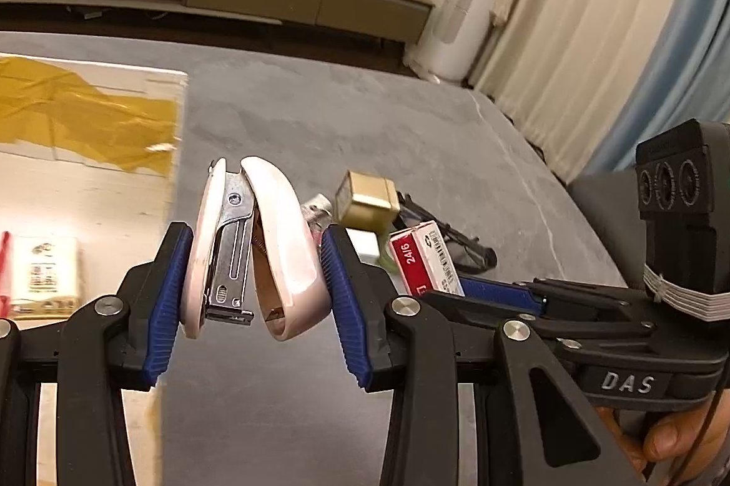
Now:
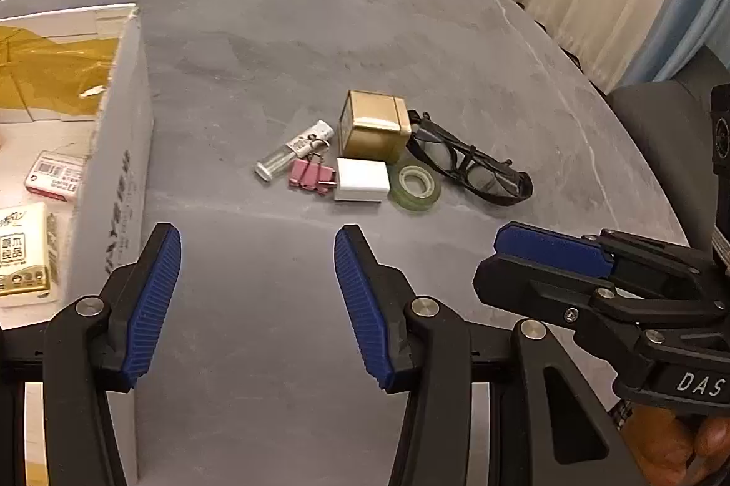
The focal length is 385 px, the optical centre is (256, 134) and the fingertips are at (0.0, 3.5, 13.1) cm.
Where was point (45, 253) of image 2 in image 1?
[77, 285]
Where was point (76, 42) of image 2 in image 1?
[122, 96]
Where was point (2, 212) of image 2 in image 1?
[32, 241]
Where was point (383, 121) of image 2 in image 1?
[377, 199]
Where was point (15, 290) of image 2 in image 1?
[45, 316]
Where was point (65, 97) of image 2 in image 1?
[96, 144]
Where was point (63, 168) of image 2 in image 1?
[88, 210]
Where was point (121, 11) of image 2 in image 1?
[170, 77]
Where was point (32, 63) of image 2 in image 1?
[72, 107]
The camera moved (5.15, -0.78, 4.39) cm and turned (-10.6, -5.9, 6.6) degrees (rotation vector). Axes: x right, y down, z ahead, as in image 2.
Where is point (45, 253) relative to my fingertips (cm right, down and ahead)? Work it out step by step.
Same point in image 1: (77, 285)
Lens distortion: too large to triangulate
Estimated depth ~ 23.0 cm
Right of the camera ~ -14.7 cm
Down from the camera ~ 8.3 cm
From the fingertips = (right, down, depth) - fingertips = (-14.7, 8.3, 23.0) - (0.0, 3.5, 13.1) = (-14.7, 4.8, 9.9) cm
Between the fingers? no
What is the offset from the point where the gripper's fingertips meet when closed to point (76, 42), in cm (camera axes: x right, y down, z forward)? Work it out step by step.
Same point in image 1: (122, 96)
Lens distortion: too large to triangulate
Estimated depth ~ 27.5 cm
Right of the camera ~ -14.3 cm
Down from the camera ~ -7.3 cm
From the fingertips = (right, down, depth) - fingertips = (-14.3, -7.3, 27.5) - (0.0, 3.5, 13.1) = (-14.3, -10.8, 14.4) cm
Between the fingers? no
